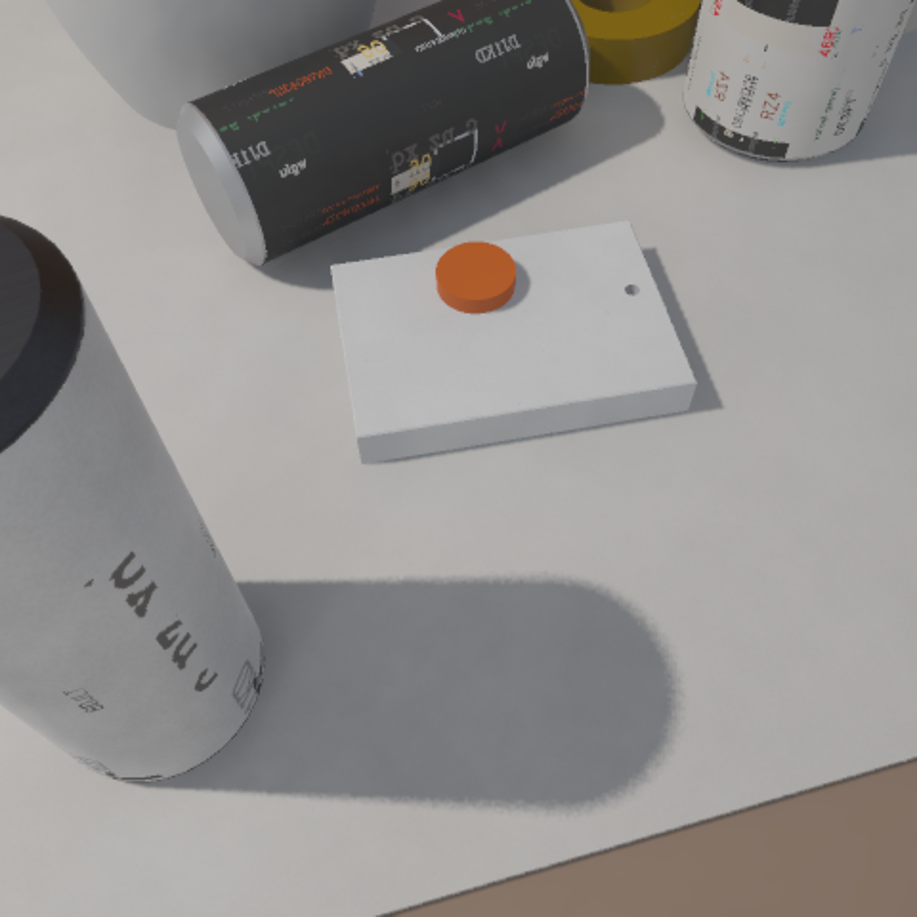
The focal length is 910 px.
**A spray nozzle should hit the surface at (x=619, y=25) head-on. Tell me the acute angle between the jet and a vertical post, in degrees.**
About 0 deg.

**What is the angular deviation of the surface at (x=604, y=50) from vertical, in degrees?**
About 0 deg.

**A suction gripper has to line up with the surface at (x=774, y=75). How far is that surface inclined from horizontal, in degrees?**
About 90 deg.

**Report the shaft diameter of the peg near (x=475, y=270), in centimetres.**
About 2.4 centimeters.

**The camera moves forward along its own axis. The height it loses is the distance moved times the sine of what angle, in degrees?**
About 57 deg.

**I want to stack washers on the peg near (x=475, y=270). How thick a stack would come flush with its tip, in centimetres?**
About 0.6 centimeters.

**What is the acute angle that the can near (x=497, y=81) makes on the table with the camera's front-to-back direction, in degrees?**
About 58 deg.

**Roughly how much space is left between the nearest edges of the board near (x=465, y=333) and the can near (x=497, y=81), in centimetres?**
About 1.3 centimeters.

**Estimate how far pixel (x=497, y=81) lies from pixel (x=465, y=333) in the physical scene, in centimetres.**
About 8.8 centimeters.

